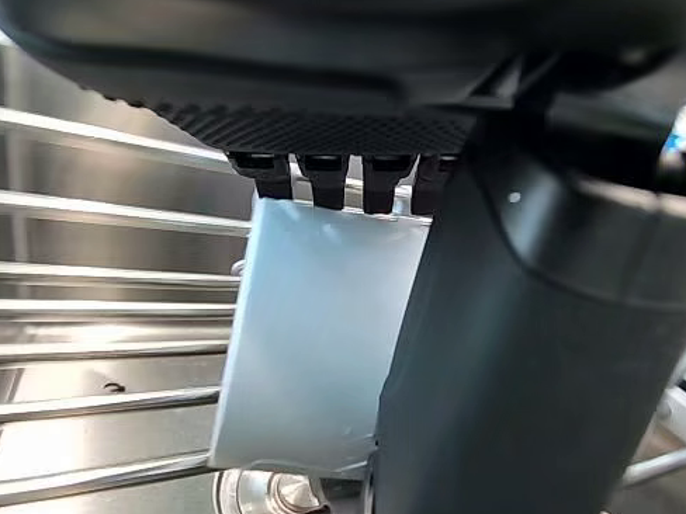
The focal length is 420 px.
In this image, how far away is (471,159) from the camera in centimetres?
5.7

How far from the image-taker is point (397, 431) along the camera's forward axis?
0.07m

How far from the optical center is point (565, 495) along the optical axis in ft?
0.18

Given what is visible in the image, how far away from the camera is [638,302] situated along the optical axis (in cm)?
4.4

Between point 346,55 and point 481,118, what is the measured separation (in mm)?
22

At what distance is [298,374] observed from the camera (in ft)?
0.37

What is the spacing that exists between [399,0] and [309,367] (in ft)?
0.30

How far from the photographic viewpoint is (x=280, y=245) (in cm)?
11.5

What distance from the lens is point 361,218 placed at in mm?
118

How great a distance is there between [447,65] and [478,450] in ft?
0.16

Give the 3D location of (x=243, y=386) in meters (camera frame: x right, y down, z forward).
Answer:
(-0.026, 0.035, 0.113)

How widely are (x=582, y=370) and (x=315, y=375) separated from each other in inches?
3.08

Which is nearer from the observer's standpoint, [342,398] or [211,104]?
[211,104]

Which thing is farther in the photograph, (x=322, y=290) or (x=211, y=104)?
(x=322, y=290)

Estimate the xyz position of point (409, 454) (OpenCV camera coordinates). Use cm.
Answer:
(1.1, 3.1, 6.4)

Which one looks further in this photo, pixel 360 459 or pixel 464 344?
pixel 360 459

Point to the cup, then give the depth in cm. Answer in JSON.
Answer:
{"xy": [309, 337], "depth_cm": 11.4}

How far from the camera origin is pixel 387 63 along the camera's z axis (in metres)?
0.05
